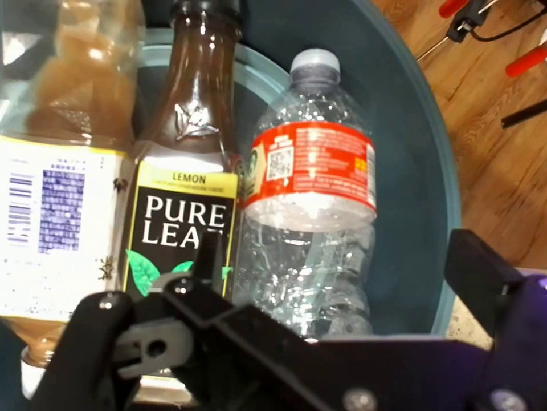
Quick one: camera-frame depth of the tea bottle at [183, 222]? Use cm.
20.7 centimeters
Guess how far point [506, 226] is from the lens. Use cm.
131.0 centimeters
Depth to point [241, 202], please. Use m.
0.213 meters
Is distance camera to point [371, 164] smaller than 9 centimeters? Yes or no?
No
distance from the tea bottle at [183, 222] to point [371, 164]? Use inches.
3.9 inches
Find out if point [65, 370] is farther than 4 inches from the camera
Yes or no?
No
